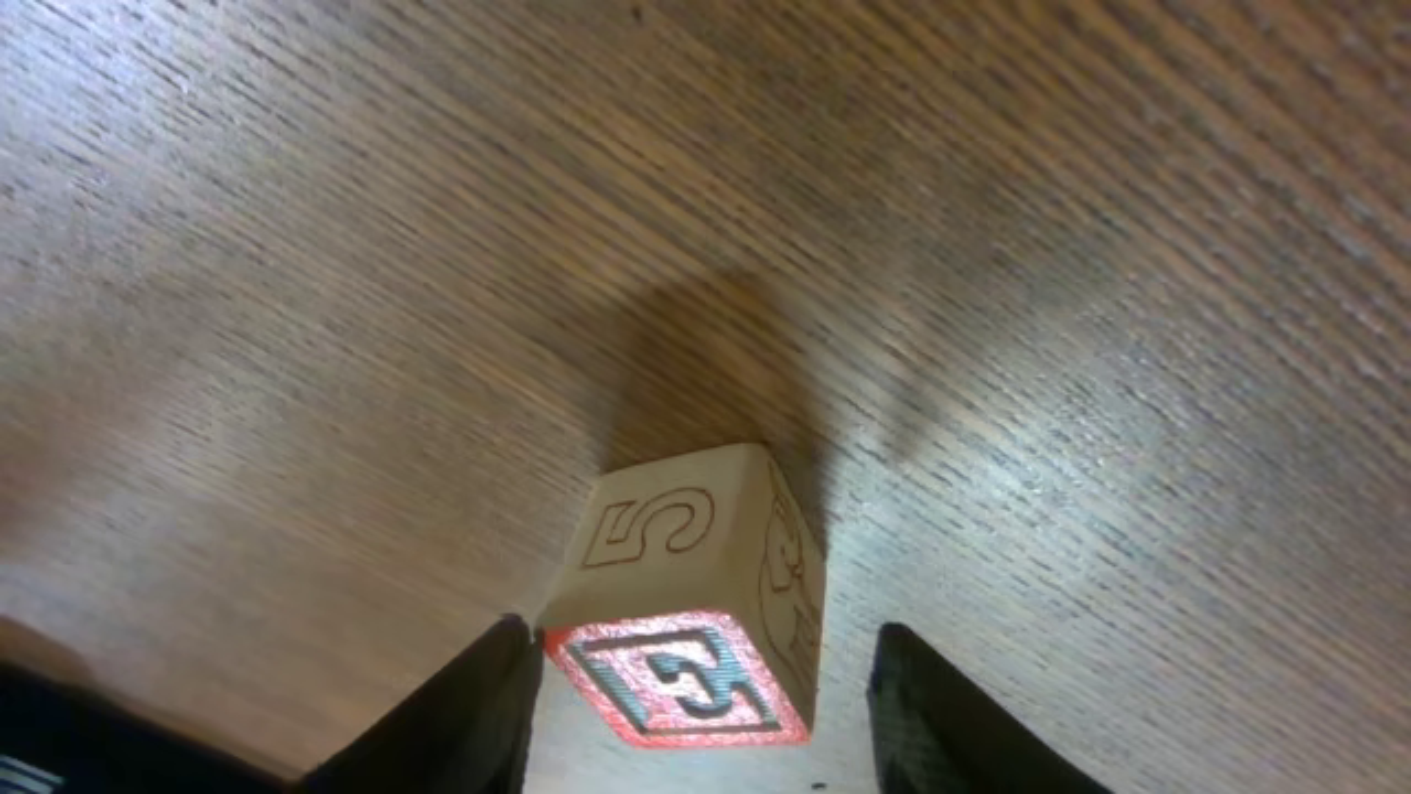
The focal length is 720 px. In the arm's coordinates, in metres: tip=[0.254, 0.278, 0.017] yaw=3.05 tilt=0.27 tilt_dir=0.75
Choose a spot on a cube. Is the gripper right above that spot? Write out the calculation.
Cube: at (684, 614)
Spot straight below the gripper: (697, 657)
Offset right in the image ≈ -0.001 m
Offset up in the image ≈ 0.014 m
Image right, in the arm's axes = (cos(yaw), sin(yaw)) = (cos(3.05), sin(3.05)) = (-0.996, 0.091)
Image up, in the arm's axes = (-sin(yaw), cos(yaw)) = (-0.091, -0.996)
Move = offset right × image right + offset up × image up = -0.001 × (-0.996, 0.091) + 0.014 × (-0.091, -0.996) = (0.000, -0.014) m
Goal = tip + move = (0.254, 0.278) + (0.000, -0.014) = (0.254, 0.264) m
Length of the move = √(0.000² + (-0.014)²) = 0.014 m
Lined up (within 0.02 m)? 0.014 < 0.02, so yes
